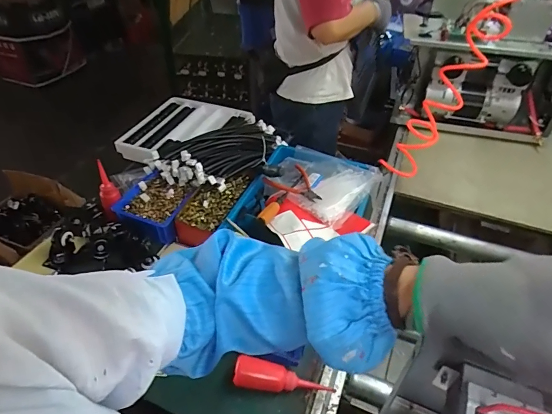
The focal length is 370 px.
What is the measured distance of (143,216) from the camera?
2.772ft

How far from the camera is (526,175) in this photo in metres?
1.22

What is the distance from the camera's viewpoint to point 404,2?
179.0cm

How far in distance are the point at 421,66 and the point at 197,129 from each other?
79.3 cm

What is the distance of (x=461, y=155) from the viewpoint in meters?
1.28

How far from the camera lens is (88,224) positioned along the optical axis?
33.32 inches

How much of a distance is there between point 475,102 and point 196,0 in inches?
61.03

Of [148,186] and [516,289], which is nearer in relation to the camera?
[516,289]

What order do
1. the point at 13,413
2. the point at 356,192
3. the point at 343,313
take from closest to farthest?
the point at 13,413
the point at 343,313
the point at 356,192

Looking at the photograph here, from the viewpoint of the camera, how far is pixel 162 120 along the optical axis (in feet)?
3.69

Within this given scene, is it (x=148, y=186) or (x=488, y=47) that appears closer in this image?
(x=148, y=186)

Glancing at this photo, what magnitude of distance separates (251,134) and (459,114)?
73.1 centimetres

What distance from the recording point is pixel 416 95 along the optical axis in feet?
4.35

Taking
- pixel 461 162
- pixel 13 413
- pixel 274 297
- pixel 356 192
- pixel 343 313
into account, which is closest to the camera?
pixel 13 413

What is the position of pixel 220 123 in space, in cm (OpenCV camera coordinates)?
(-17.0, -25.6, 113.1)

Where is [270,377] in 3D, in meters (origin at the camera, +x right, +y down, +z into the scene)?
(-0.009, 0.283, 0.613)

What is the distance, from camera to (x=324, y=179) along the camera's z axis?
0.93m

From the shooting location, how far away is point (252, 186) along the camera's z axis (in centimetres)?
89.6

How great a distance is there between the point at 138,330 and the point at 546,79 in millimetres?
1448

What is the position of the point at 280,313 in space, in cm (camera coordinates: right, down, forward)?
(0.3, 8.2, 28.4)

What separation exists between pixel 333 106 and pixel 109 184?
0.72 meters

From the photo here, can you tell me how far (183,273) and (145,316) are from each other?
56mm

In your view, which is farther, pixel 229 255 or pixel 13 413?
pixel 229 255
